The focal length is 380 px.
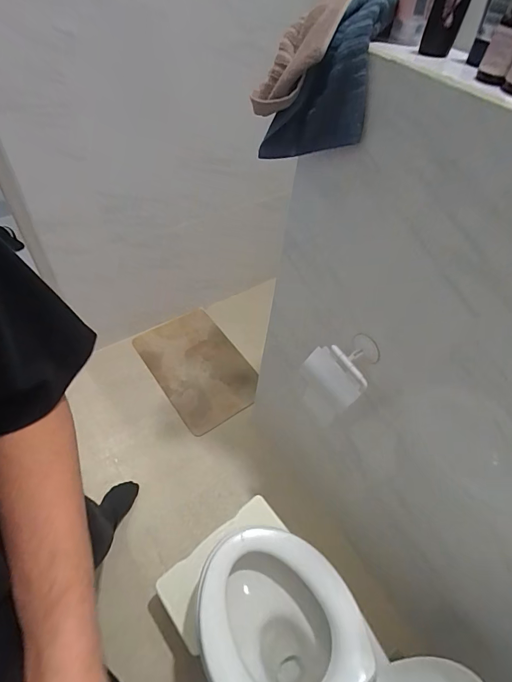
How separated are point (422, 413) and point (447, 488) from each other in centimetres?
21.9

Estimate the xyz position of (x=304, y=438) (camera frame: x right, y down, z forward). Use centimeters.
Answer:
(17.9, 35.7, 142.0)

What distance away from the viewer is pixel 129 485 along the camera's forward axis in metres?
1.37

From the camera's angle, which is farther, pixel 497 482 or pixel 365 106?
pixel 497 482

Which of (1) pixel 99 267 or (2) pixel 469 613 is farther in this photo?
(1) pixel 99 267

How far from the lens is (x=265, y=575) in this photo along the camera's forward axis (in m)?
1.02

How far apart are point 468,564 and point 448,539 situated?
0.07 m

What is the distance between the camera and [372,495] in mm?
1264

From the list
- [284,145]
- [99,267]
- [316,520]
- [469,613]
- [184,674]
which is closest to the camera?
[284,145]

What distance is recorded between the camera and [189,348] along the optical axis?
1780mm

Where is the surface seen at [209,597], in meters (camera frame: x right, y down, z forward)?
(-0.105, 0.577, 0.877)

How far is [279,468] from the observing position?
144.3 centimetres

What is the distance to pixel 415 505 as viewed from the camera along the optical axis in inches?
46.29

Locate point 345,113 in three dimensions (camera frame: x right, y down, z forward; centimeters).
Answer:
(14.1, -35.9, 58.6)

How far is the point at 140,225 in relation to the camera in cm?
148.8

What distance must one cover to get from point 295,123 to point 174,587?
1.20 meters

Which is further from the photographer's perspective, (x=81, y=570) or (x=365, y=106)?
(x=365, y=106)

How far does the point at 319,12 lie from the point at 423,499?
47.75 inches

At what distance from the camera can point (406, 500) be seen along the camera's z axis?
47.02 inches

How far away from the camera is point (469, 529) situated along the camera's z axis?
105.8 centimetres

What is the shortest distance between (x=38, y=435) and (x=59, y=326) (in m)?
0.10

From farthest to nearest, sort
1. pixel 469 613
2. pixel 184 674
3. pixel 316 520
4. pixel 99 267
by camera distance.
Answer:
pixel 99 267 → pixel 316 520 → pixel 184 674 → pixel 469 613

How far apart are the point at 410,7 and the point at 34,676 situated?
0.84 m
